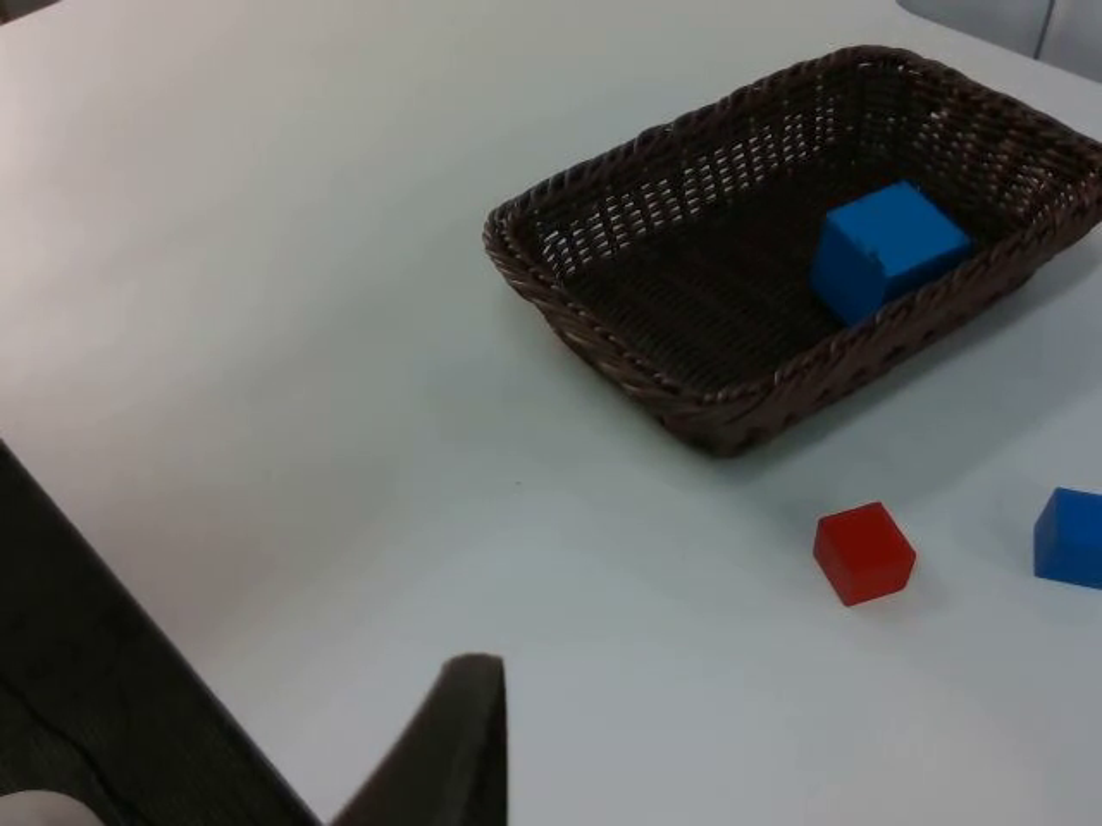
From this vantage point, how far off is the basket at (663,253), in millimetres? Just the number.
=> 591
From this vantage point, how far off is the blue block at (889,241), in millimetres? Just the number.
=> 505
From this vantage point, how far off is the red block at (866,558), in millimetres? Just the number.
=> 436
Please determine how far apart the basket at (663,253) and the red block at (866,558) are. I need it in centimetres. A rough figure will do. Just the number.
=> 23
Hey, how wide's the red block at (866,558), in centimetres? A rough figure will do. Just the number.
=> 3
